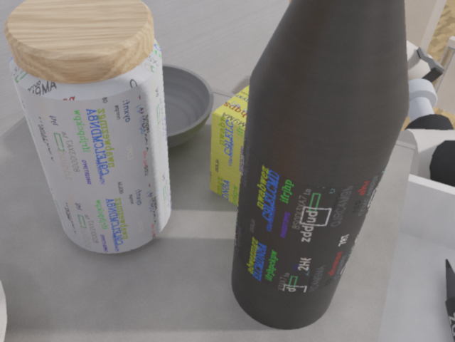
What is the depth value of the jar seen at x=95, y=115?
approx. 8.0 inches

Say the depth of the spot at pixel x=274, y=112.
approx. 6.3 inches

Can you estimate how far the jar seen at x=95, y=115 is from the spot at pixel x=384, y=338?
approx. 10.4 inches

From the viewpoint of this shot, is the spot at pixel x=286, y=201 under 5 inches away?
no

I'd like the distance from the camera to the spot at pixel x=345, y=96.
approx. 5.8 inches

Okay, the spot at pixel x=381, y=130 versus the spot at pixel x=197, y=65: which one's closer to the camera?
the spot at pixel x=381, y=130

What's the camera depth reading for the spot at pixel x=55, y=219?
approx. 11.8 inches

